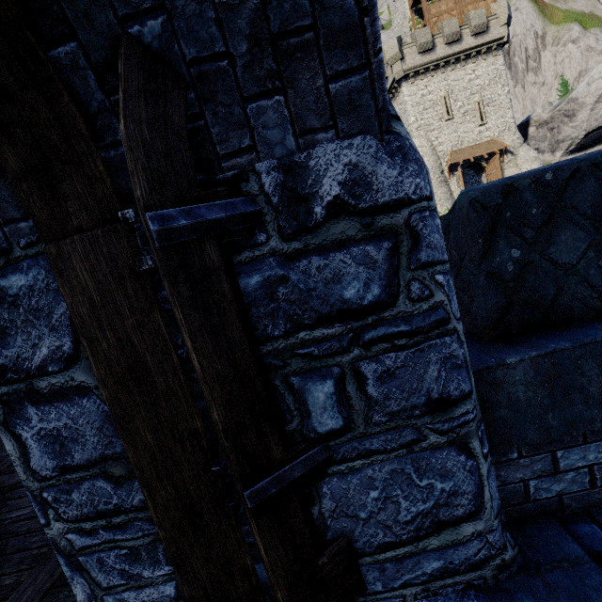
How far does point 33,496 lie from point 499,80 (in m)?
41.5

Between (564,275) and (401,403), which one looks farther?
(564,275)

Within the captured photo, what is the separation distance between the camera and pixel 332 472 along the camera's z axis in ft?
4.84

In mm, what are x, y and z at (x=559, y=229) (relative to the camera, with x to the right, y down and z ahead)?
(1567, -437, 1827)

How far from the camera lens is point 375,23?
114cm

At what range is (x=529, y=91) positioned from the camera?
47688mm

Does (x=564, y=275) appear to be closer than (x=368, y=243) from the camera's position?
No

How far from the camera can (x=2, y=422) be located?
4.96 feet

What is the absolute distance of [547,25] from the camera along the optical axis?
153 feet

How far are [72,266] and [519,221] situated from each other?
242 cm

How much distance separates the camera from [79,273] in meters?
1.35

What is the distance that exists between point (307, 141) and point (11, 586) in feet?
13.4

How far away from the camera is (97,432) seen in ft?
4.87

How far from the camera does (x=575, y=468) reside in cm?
178

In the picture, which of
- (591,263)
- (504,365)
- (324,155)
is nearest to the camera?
(324,155)

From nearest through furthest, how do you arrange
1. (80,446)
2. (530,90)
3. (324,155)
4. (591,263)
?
(324,155) → (80,446) → (591,263) → (530,90)

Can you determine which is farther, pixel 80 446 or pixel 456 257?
pixel 456 257

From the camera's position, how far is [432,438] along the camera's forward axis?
56.2 inches

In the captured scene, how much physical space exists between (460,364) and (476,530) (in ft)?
2.84

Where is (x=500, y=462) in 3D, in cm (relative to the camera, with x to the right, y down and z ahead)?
(119, 96, 179)

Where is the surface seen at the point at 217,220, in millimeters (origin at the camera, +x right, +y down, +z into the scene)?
(-334, -323, 1208)

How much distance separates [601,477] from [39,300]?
3187mm

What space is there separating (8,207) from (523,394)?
273cm
